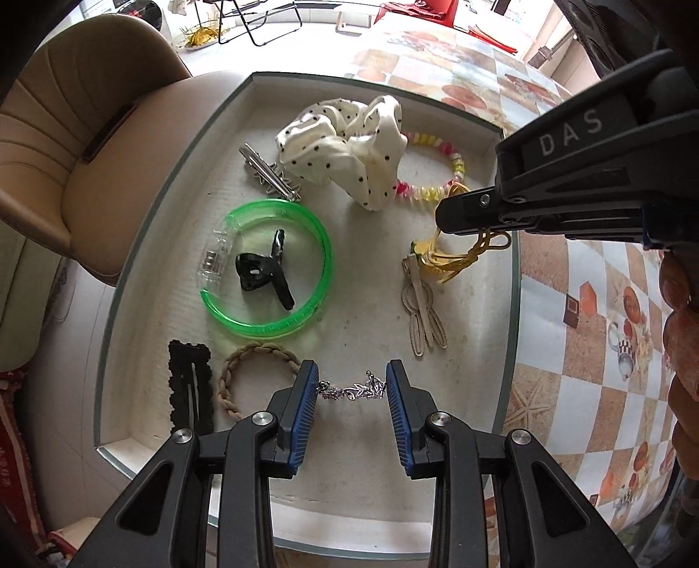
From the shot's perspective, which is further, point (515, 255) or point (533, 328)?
point (533, 328)

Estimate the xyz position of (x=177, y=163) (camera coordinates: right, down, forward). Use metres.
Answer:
(-0.110, -0.085, 0.127)

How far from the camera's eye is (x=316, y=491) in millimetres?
123

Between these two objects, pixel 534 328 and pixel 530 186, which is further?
pixel 534 328

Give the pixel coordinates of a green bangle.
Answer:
[267,267]

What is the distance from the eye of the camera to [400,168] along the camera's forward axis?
0.564ft

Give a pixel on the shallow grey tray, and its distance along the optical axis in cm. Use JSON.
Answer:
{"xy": [144, 245], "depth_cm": 11.9}

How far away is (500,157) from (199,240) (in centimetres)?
16.6

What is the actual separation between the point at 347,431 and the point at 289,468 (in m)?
0.071

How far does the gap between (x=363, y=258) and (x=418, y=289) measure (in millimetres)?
36

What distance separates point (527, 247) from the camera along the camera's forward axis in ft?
0.573

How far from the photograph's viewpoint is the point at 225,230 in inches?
5.50

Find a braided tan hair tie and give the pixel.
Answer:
(249, 372)

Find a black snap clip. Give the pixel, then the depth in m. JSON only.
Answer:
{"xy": [190, 385], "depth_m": 0.124}

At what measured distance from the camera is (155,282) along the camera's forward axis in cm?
13.4

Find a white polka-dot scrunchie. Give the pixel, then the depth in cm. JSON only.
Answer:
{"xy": [345, 149], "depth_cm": 11.7}

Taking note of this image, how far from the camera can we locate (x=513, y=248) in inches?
5.34

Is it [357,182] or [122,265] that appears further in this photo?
[122,265]

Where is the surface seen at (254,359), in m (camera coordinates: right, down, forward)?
(-0.052, 0.033, 0.135)

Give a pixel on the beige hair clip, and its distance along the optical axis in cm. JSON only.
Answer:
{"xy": [422, 313], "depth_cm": 14.9}

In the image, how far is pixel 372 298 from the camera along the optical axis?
0.149 m

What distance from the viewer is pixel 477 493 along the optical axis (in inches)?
1.87

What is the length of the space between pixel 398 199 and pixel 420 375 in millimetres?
110
